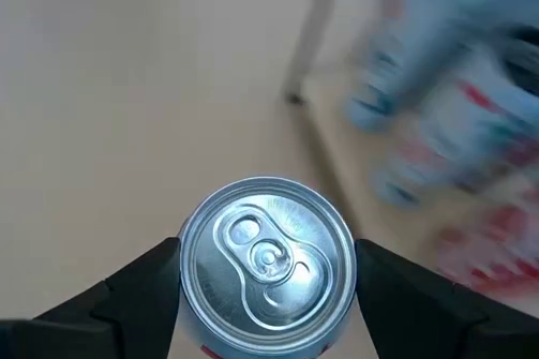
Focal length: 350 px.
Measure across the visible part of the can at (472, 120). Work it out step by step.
Actual span: about 6.9 cm
Edges: (451, 76), (495, 168)
Span in pixels = sqrt((495 - 451)^2 + (168 - 76)^2) = 102 px
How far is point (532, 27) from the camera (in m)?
0.197
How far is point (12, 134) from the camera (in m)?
0.360
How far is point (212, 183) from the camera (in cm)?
36.5
